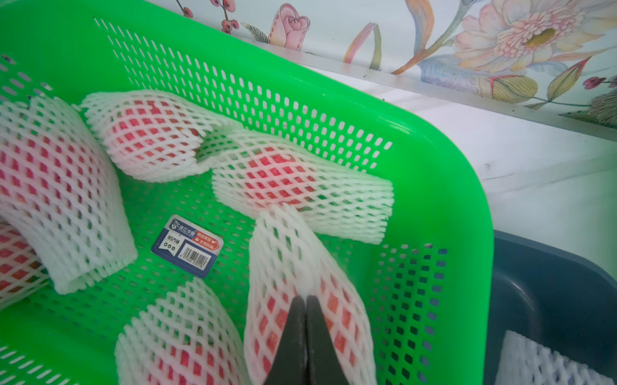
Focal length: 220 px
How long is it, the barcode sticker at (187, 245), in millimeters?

54 millimeters

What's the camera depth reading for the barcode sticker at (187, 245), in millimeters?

190 millimeters

